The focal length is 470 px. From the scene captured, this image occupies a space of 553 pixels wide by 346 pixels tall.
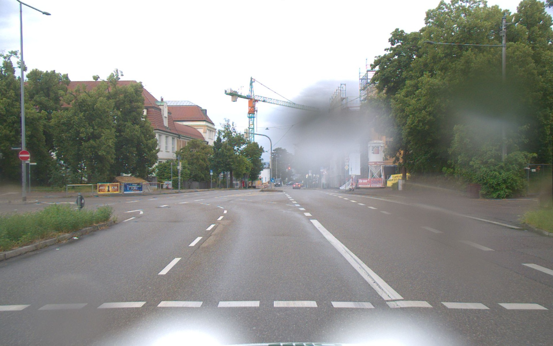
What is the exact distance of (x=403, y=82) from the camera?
1564 inches

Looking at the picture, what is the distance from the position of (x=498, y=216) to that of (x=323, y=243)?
1032 cm

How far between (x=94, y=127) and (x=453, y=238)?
4263 centimetres

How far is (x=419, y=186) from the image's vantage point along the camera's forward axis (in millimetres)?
41827

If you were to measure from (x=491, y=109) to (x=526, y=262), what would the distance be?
26.8 meters

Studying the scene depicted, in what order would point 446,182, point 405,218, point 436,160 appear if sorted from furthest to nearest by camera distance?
1. point 436,160
2. point 446,182
3. point 405,218

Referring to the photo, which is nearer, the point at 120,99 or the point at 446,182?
the point at 446,182

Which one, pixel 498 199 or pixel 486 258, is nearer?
pixel 486 258

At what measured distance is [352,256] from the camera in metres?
8.80

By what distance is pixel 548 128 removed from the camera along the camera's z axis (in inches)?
1380

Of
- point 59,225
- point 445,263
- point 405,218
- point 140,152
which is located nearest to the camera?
point 445,263

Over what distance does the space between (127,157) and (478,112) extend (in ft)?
128

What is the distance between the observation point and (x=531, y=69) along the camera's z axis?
33.3 m

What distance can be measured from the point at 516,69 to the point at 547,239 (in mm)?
24963

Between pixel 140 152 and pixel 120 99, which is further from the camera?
pixel 140 152

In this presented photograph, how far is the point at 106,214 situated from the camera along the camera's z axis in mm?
14991

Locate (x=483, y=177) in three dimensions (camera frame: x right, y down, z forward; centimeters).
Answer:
(1290, 45, 2968)

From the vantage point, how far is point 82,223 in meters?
12.6

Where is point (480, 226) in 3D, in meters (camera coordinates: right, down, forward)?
(6.19, 1.67, 14.44)

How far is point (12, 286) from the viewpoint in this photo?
6775 mm

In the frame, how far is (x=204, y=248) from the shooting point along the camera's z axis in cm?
976

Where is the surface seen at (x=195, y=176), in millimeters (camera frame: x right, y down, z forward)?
(-14111, 1066, 76538)

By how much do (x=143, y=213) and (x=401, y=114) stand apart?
23.1 metres
